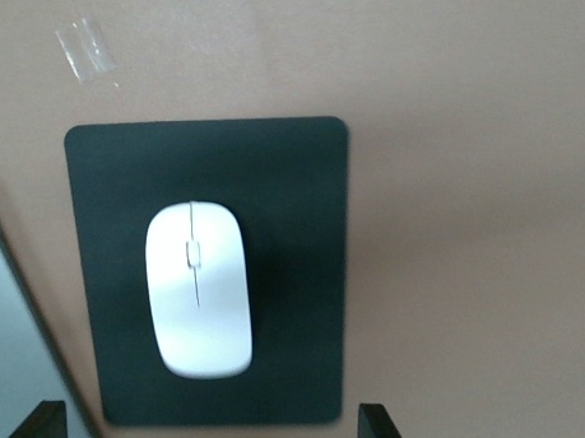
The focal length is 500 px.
> what move, relative to the hand itself, reaches the mouse located at column 199, row 289
left by 1.6 centimetres, up by 1.5 centimetres and forward by 12.6 centimetres
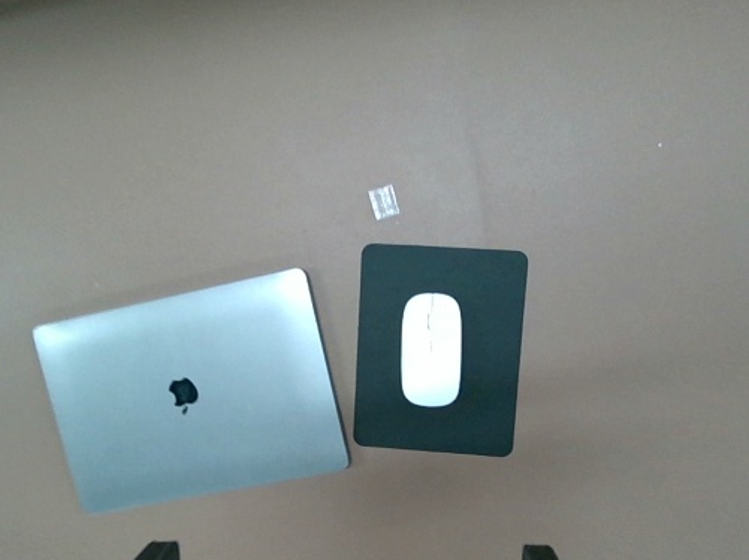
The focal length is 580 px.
> what move, relative to the hand itself, reaches the white mouse
right by 5.0 centimetres, up by 1.5 centimetres and forward by 42.1 centimetres
